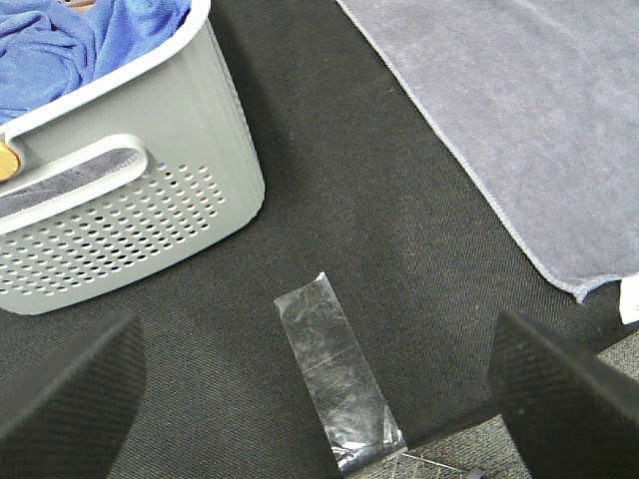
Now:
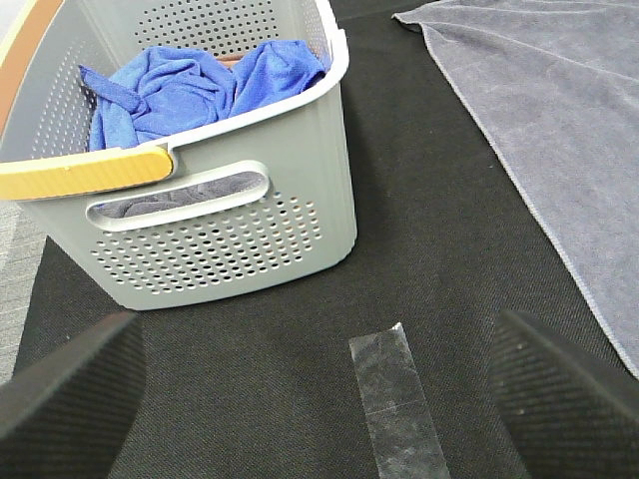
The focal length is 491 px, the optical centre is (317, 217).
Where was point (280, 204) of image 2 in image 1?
[167, 175]
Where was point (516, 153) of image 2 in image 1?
[414, 71]
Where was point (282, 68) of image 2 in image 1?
[145, 9]
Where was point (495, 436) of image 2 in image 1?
[429, 366]
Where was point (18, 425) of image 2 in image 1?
on the gripper
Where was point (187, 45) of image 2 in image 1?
out of view
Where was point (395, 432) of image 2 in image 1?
[334, 383]
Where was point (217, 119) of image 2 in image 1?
[80, 80]
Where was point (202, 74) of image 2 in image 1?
[53, 27]
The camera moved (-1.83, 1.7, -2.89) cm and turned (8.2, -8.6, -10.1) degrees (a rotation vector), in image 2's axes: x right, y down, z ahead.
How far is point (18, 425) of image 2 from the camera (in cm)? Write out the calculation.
In image 1: it moves with the camera, so can't triangulate
Depth by eye ≈ 7.2 cm
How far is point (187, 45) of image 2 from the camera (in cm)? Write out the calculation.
In image 1: out of view, so can't triangulate
Depth by eye ≈ 62.5 cm
